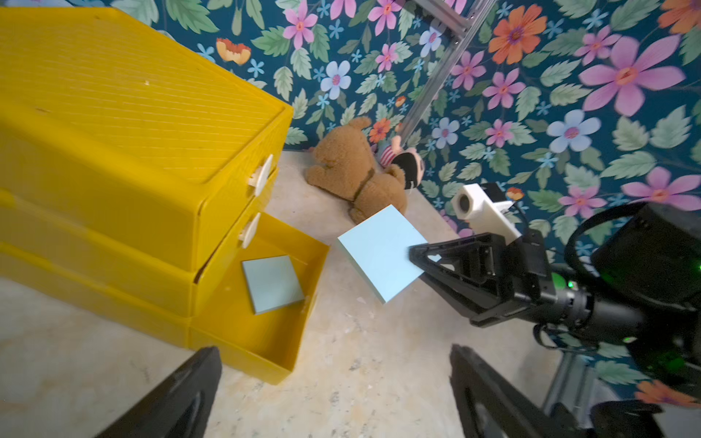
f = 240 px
the fingertips are the origin. camera axes are x right, y down, z forward. where is the light blue sticky note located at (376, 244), in cm?
(3.6, -2.9, 14.6)

